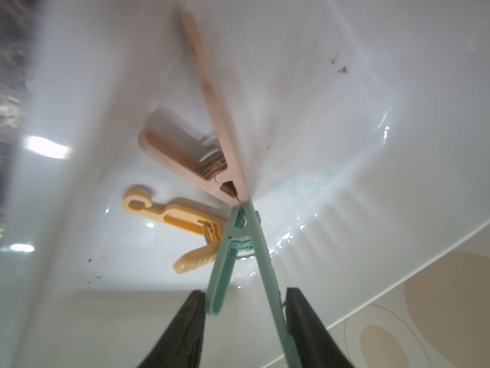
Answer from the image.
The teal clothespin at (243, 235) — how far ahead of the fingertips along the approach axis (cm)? 2cm
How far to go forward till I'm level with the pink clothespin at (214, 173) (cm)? 2cm
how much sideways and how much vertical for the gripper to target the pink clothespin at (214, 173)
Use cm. 1cm left, 5cm up
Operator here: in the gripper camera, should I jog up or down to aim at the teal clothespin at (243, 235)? Up
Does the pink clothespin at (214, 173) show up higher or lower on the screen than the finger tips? Higher
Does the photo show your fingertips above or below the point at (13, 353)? Above
